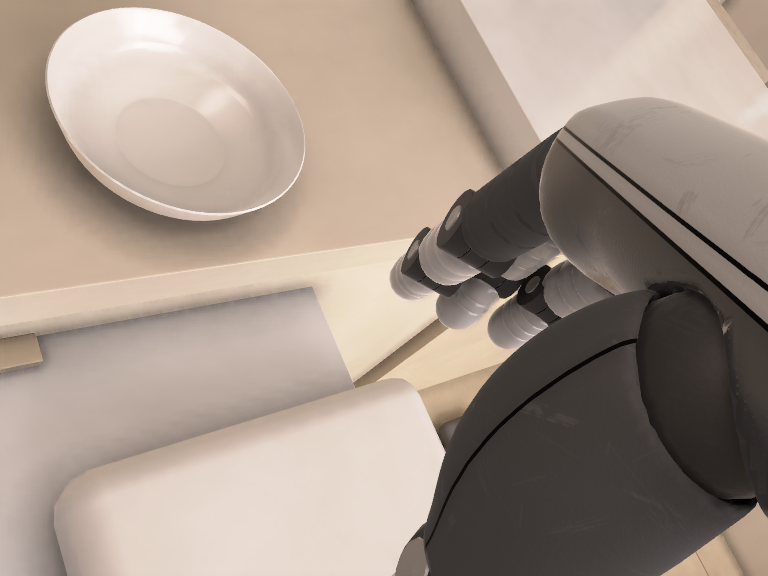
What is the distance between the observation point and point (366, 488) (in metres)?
0.622

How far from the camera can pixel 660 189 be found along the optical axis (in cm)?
11.6

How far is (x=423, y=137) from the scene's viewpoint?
2.714 feet

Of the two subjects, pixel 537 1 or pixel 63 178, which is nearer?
pixel 63 178

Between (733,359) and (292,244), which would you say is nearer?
(733,359)

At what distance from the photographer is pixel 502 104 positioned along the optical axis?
2.830 feet

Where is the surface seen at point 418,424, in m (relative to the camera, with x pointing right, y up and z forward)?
(0.034, -0.136, 0.686)

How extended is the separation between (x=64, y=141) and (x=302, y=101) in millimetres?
261

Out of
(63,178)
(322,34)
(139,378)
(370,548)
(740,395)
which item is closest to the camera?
(740,395)

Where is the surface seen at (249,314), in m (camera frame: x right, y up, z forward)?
(-0.145, -0.029, 0.740)

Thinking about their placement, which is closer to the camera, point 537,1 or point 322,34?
point 322,34

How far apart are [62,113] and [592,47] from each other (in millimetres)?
772

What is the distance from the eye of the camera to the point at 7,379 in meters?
0.587

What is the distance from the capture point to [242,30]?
2.464 feet

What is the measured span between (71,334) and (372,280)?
0.370 meters

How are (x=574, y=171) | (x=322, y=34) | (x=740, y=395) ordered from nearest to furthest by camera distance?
1. (x=740, y=395)
2. (x=574, y=171)
3. (x=322, y=34)

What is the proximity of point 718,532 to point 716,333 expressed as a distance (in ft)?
0.104

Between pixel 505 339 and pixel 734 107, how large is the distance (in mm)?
1137

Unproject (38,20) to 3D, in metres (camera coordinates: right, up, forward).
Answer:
(-0.310, 0.240, 0.617)

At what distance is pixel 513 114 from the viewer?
0.852 m

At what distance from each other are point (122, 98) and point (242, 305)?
0.241 m

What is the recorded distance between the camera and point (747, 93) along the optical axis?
1.281 metres

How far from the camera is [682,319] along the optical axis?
0.325 ft
